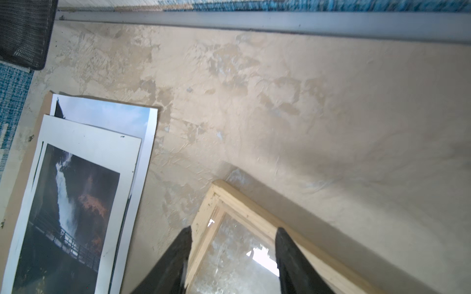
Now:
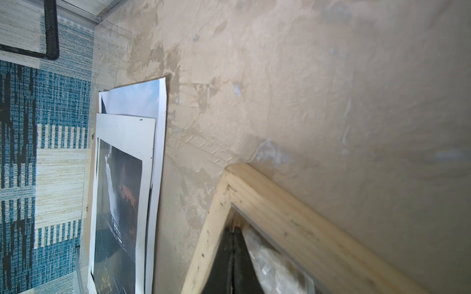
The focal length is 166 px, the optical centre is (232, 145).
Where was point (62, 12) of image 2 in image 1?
out of view
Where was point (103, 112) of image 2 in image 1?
[58, 116]
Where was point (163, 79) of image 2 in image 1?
[154, 109]
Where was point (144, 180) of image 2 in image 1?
[121, 190]
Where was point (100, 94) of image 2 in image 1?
[55, 96]
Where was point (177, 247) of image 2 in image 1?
[155, 247]
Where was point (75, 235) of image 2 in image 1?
out of view
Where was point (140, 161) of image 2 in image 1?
[118, 173]
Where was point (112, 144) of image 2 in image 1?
[73, 152]
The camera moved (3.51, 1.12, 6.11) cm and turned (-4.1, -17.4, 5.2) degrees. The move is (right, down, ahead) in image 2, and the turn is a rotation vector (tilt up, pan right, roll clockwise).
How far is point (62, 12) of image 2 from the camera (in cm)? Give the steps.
Match in image 1: out of view, so can't triangulate
Depth ≈ 44.4 cm
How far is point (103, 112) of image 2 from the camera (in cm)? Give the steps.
Match in image 1: (58, 116)
Lens distortion: small
Corrected for the turn = (58, 116) rotated by (4.1, 17.4, -5.2) degrees = (137, 122)
Shift in x = 137 - 103 = 34 px
Pixels from centre = 137 - 232 = -95 px
Depth = (focal length * move right - pixels from centre * move ahead) / shift = (166 * 3.51 - (-95) * 6.11) / 34 = (582.66 - (-580.45)) / 34 = 1163.11 / 34 = 34.2 cm
